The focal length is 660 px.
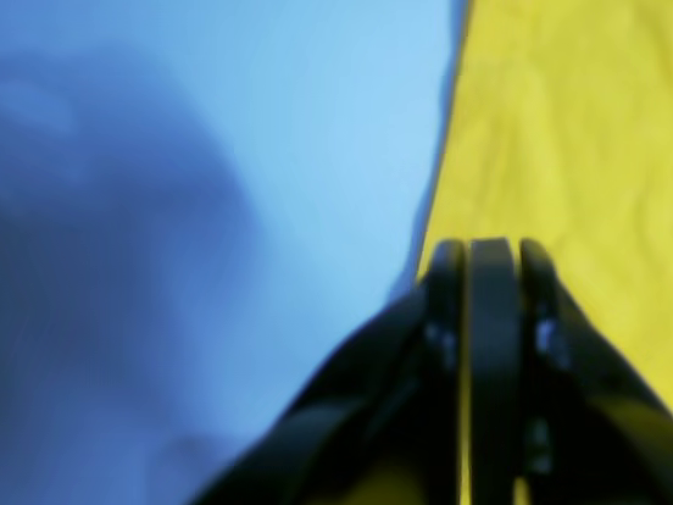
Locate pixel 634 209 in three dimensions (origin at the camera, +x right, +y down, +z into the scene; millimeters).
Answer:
(97, -15, 203)

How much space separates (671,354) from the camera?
0.194m

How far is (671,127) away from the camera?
203 mm

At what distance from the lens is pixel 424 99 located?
0.767ft

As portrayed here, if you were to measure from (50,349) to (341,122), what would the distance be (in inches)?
5.13

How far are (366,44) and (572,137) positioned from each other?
81 mm

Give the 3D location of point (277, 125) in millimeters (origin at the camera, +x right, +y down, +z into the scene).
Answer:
(-19, -45, 249)

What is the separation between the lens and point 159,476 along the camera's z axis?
24.6 centimetres

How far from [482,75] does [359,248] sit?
0.073m

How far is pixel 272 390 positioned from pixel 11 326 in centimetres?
9.6

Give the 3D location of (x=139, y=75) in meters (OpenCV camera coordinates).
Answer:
(-0.068, -0.064, 0.263)

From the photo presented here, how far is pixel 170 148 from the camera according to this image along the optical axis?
257mm

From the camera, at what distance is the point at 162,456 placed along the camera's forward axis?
0.246 m

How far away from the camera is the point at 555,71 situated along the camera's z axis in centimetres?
21.8

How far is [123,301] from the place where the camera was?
25.5 cm

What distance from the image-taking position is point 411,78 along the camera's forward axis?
23.6 centimetres

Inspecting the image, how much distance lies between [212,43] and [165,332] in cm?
10.5
